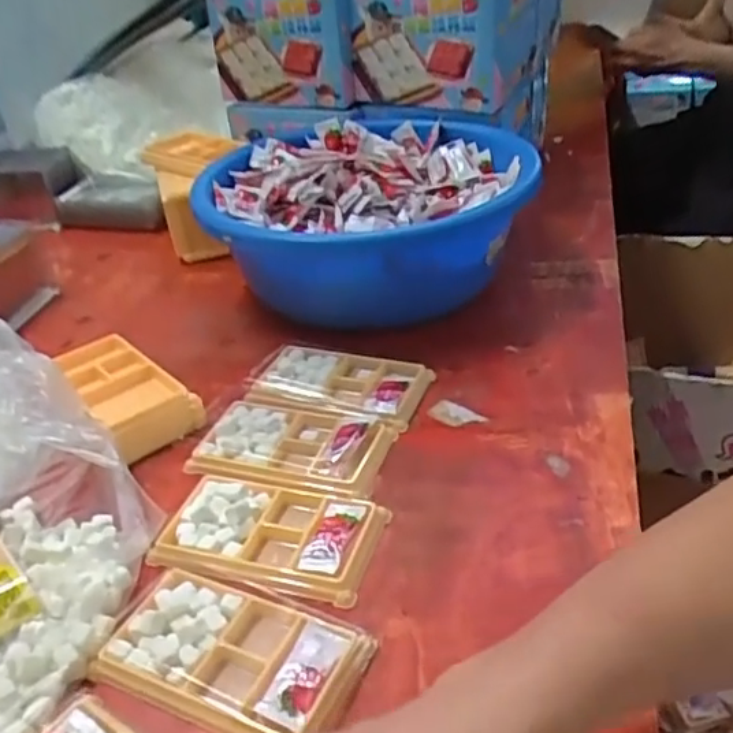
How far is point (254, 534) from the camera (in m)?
0.48
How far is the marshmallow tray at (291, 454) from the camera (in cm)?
55.8
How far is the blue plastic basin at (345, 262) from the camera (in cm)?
75.7
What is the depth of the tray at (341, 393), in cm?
62.0
